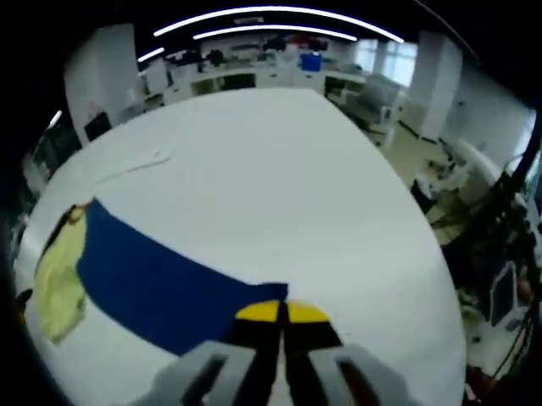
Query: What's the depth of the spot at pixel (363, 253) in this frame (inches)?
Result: around 7.3 inches
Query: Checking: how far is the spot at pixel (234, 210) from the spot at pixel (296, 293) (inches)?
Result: around 5.0 inches
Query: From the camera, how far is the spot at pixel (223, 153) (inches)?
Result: around 12.1 inches
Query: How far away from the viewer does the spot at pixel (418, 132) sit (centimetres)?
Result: around 238.4 centimetres
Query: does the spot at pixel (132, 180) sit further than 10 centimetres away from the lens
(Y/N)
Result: Y
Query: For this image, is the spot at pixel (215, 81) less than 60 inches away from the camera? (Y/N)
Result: N
